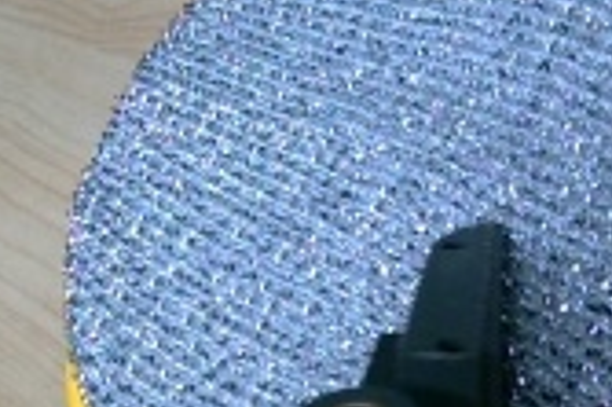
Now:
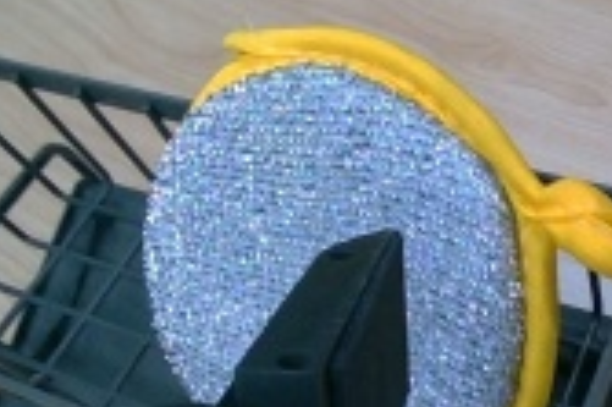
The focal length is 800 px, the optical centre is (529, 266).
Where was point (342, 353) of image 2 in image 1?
on the gripper
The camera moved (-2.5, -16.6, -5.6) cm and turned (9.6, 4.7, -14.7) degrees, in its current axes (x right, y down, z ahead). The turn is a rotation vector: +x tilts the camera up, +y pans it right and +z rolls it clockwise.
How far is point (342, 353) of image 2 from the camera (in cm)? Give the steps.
Same point in image 1: it moves with the camera, so can't triangulate
Depth ≈ 7.7 cm
